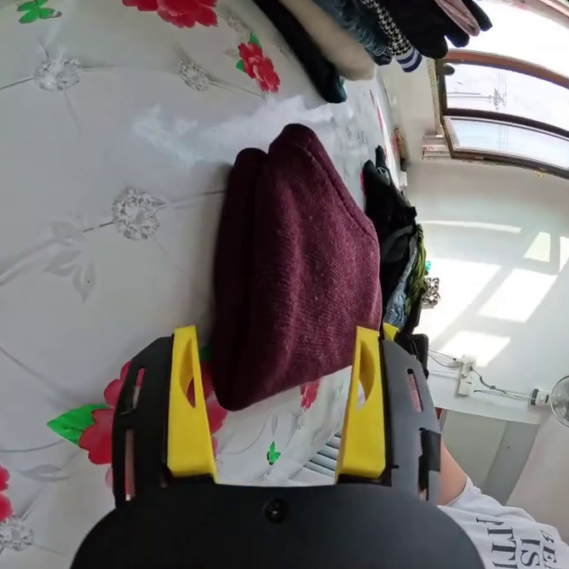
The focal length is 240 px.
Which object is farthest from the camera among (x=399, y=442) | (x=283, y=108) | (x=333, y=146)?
(x=333, y=146)

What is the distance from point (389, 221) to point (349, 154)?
27.5cm

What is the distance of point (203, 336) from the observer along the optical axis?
8.01 inches

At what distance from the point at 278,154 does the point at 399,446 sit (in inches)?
9.94

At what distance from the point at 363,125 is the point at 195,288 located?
0.933 meters

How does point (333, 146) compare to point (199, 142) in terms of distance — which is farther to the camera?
point (333, 146)

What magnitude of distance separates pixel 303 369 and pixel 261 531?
0.672ft

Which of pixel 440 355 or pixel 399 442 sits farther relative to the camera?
pixel 440 355

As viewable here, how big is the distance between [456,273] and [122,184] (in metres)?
2.545

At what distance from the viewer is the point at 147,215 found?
0.160 m

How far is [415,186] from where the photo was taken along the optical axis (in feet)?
7.725

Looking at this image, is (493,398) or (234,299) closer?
(234,299)

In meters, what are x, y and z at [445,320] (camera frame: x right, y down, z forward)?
(1.506, 0.285, 1.941)

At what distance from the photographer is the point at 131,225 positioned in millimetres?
149

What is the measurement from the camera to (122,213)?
0.142 metres

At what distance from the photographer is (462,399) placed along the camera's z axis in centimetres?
163.4

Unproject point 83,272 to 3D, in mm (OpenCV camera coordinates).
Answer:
(-126, -13, 120)

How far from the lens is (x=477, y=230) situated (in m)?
1.943

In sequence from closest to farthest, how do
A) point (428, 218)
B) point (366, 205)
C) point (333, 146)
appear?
point (333, 146) < point (366, 205) < point (428, 218)

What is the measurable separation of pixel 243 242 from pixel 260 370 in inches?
4.36

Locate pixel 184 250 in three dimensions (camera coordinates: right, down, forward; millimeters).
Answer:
(-81, -30, 188)

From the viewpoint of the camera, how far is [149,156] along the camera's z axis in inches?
6.17

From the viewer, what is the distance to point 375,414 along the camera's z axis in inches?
2.76
